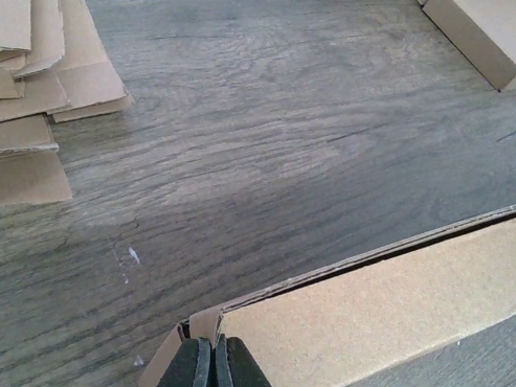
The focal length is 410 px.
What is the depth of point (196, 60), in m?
0.352
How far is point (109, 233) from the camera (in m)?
0.258
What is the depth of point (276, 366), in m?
0.112
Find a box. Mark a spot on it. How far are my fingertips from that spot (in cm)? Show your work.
Where the fingertips would meet: at (212, 362), depth ≈ 9.5 cm
Box: at (330, 326), depth ≈ 12.3 cm
Forward = object depth - fingertip depth = 12.3 - 9.5 = 2.8 cm
Right of the fingertips ≈ 3.5 cm
Down from the fingertips ≈ 0.0 cm
Distance = sqrt(forward^2 + right^2 + down^2) = sqrt(2.8^2 + 3.5^2 + 0.0^2) = 4.5 cm
